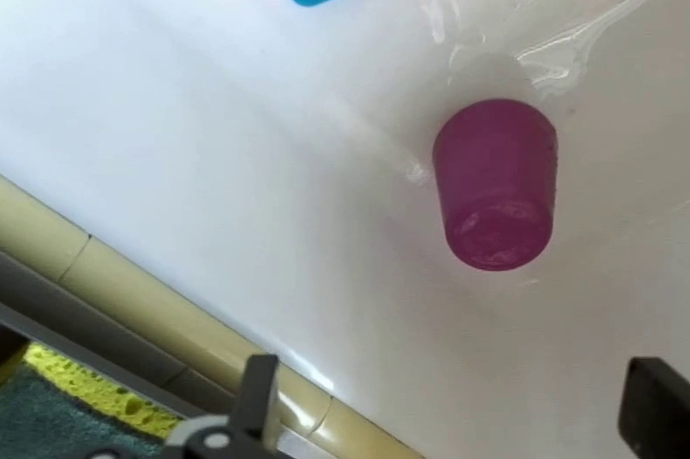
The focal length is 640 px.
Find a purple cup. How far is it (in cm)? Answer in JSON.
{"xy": [497, 185], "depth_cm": 33.8}
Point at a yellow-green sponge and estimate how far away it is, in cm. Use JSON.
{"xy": [60, 413], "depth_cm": 23.8}
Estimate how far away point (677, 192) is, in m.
0.405
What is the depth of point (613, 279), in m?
0.446
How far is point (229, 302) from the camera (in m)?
0.325
